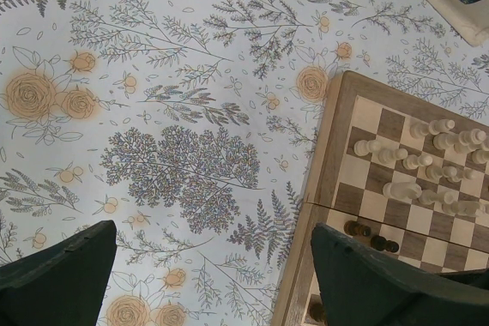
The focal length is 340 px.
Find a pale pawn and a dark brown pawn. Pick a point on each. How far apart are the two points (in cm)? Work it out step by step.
Pale pawn: at (364, 147), depth ~ 34.0 cm
Dark brown pawn: at (354, 228), depth ~ 33.7 cm
Gap in the image plane ~ 8.3 cm
Depth gap = 34.0 - 33.7 = 0.3 cm
Straight-line distance = sqrt(gap in the image plane**2 + depth gap**2) = sqrt(8.3**2 + 0.3**2) = 8.3 cm
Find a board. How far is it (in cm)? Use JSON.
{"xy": [438, 242], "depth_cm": 36.9}
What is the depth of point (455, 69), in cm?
40.7
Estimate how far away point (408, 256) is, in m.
0.360
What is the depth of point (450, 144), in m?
0.365
